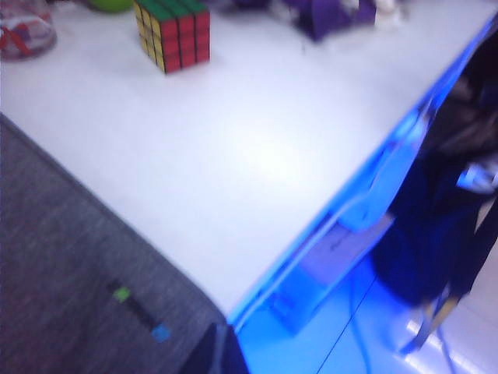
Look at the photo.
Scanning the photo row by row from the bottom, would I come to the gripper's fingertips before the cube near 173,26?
Yes.
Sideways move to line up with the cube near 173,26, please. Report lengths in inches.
Approximately 3.0 inches to the left.
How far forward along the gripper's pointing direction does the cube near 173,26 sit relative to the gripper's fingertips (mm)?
321 millimetres or so.
